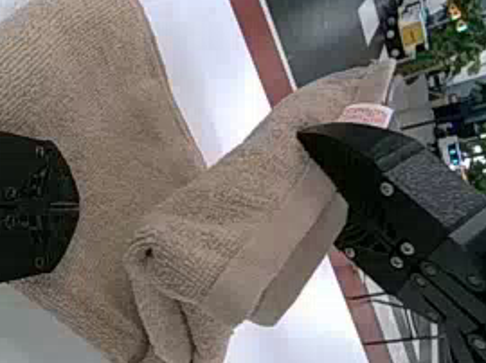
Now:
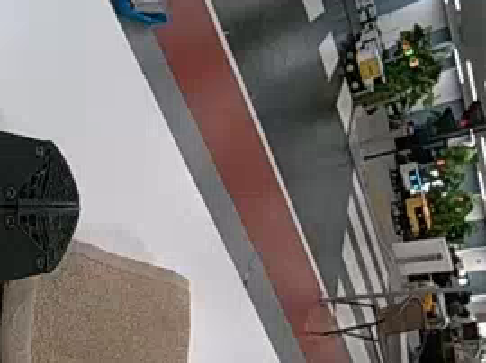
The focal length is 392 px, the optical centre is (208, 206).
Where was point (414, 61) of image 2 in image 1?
[462, 26]
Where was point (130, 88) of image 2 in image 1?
out of view
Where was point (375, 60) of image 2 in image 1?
[418, 25]
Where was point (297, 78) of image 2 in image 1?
[335, 40]
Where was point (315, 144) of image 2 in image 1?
hidden
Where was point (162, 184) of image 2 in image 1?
[221, 44]
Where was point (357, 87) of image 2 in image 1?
[397, 54]
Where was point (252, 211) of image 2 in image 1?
hidden
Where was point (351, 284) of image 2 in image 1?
hidden
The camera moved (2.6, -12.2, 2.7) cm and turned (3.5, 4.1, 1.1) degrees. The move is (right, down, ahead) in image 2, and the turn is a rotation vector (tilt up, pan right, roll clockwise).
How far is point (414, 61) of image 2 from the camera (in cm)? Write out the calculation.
In image 1: (462, 26)
Lens distortion: small
With the camera's turn undone = (462, 26) rotated by (-3.5, -4.1, -1.1) degrees = (415, 57)
Disparity in y = 57 - 61 = -4 px, too small to triangulate
Depth ≈ 803.8 cm
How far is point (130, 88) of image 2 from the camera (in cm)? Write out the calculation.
In image 1: out of view, so can't triangulate
Depth ≈ 37.0 cm
